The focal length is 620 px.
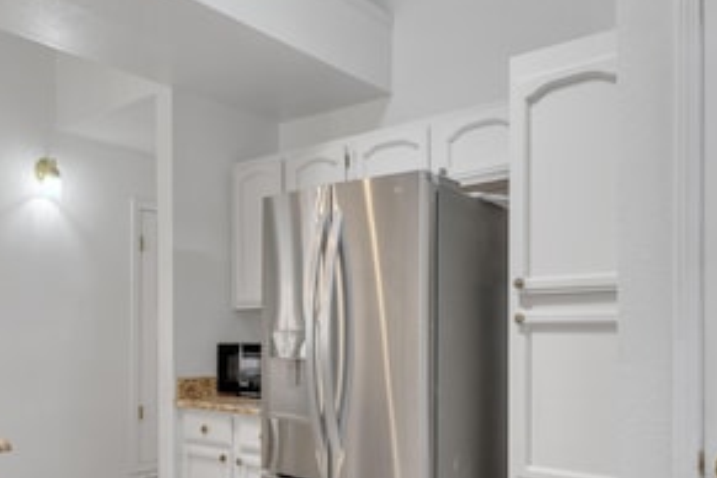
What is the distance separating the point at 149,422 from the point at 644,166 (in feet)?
12.4

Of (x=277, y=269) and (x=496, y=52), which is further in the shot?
(x=496, y=52)

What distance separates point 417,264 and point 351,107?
1719mm

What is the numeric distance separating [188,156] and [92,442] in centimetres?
194

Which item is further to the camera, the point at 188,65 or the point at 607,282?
the point at 188,65

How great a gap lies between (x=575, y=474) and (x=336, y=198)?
3.92ft

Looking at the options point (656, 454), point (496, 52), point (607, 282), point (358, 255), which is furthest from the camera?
point (496, 52)

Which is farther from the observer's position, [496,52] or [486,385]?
[496,52]

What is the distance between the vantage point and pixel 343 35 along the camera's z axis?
3105mm

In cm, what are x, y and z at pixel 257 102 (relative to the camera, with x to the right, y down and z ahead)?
(-49, -68, 352)

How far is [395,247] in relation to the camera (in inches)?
78.8

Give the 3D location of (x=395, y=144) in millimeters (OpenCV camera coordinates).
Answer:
(197, -408, 2905)

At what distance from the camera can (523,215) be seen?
1989mm

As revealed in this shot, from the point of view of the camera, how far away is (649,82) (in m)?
1.45

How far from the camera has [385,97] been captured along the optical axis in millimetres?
3335

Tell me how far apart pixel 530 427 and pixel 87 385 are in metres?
3.08

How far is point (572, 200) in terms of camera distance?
6.19 feet

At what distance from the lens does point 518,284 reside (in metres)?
1.96

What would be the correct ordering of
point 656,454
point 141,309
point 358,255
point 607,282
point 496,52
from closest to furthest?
point 656,454
point 607,282
point 358,255
point 496,52
point 141,309

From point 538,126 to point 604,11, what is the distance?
3.05ft

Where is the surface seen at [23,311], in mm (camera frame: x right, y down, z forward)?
(-1855, 457, 3836)

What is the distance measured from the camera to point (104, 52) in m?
2.97

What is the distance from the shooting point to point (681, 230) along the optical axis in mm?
1330
